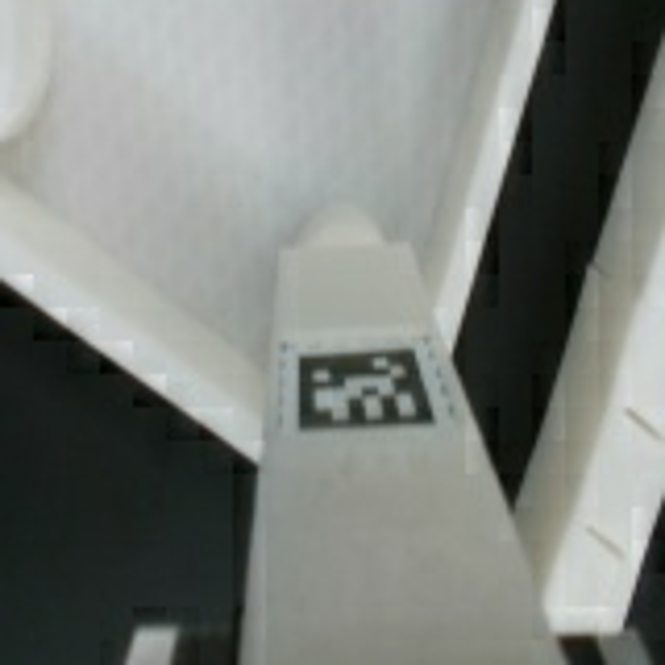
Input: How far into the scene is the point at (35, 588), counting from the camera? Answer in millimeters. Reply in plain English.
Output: From where the picture was taken, the point at (35, 588) is about 196 millimetres away.
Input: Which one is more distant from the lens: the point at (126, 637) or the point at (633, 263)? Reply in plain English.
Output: Measured from the camera, the farther of the point at (126, 637) and the point at (633, 263) is the point at (126, 637).
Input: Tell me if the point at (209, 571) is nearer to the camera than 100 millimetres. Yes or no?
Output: No
